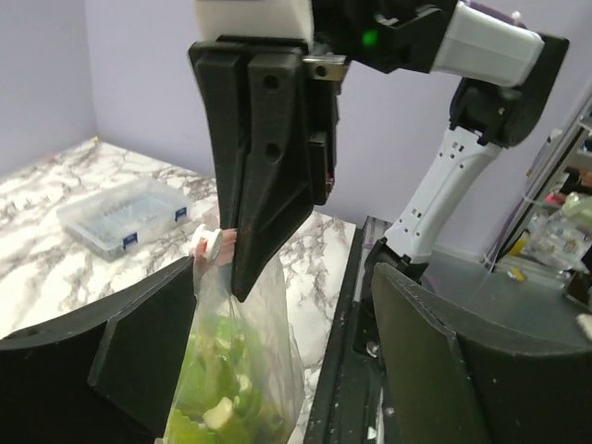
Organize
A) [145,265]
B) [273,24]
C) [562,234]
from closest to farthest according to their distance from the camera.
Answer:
[273,24] < [145,265] < [562,234]

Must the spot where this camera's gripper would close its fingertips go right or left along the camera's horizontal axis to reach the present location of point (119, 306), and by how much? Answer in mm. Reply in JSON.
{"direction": "left", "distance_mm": 40}

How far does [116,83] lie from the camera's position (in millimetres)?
874

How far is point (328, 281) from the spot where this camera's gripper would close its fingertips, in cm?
54.5

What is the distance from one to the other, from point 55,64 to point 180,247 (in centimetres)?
50.3

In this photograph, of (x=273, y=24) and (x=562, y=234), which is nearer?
(x=273, y=24)

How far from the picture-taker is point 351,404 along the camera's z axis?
0.491 m

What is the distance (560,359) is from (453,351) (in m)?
0.030

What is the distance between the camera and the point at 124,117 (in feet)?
2.999

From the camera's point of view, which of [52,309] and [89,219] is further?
[89,219]

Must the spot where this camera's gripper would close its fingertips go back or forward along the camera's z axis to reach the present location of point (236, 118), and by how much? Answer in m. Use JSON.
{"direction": "forward", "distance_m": 0.030}

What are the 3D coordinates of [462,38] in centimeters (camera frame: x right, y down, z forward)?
(14.2, -16.3, 31.1)

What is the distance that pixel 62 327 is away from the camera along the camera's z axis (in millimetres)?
77

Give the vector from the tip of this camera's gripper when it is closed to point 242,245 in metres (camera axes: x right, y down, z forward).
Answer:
(-0.023, -0.009, 0.044)

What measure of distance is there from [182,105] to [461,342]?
2.966ft

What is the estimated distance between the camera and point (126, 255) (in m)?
0.623

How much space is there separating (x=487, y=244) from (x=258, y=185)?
803 millimetres

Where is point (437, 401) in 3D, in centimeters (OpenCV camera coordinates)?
(3.1, 3.9, 7.9)

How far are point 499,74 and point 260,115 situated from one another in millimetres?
317

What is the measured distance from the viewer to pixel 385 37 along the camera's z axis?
247 millimetres

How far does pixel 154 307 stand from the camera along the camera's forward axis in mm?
104

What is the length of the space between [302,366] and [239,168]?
41.0 centimetres

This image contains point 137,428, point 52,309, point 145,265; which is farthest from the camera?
point 145,265

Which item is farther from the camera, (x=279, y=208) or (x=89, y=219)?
(x=89, y=219)

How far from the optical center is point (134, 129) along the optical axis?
0.926 meters

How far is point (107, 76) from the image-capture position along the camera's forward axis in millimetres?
869

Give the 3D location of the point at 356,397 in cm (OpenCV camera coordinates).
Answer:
(8.1, 23.8, 50.2)
